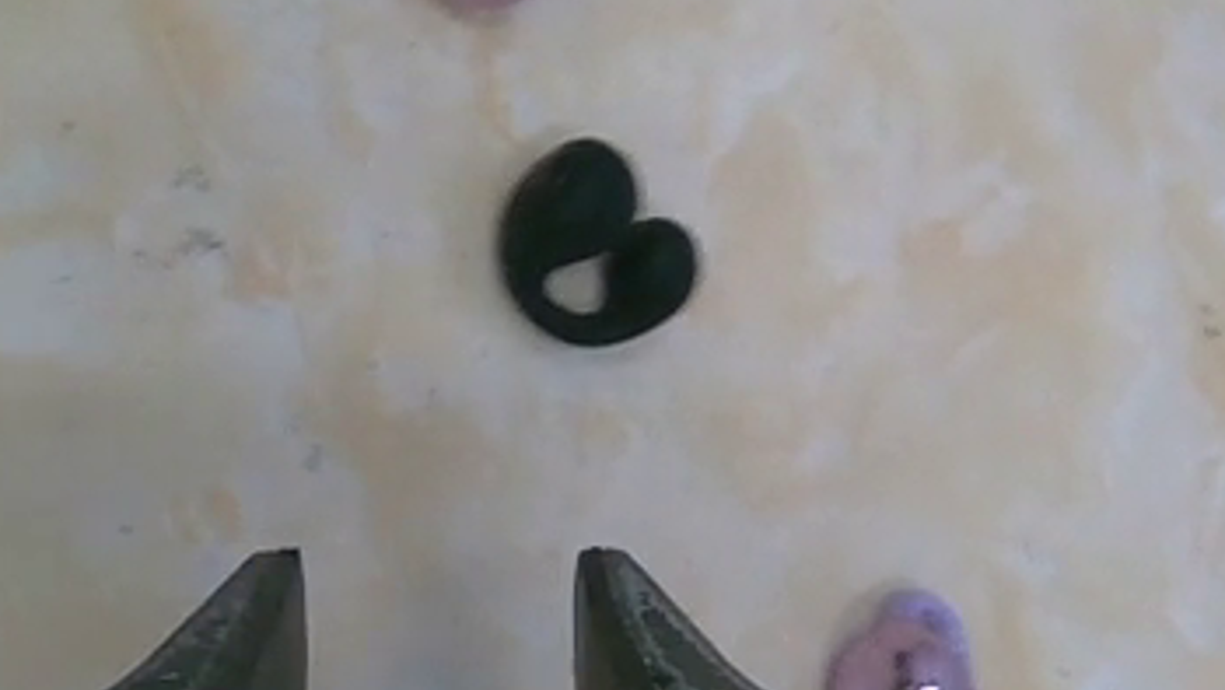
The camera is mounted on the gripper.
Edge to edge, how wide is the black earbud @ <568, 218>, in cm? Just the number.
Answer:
2.5
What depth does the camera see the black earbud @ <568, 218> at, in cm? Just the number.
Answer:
18.5
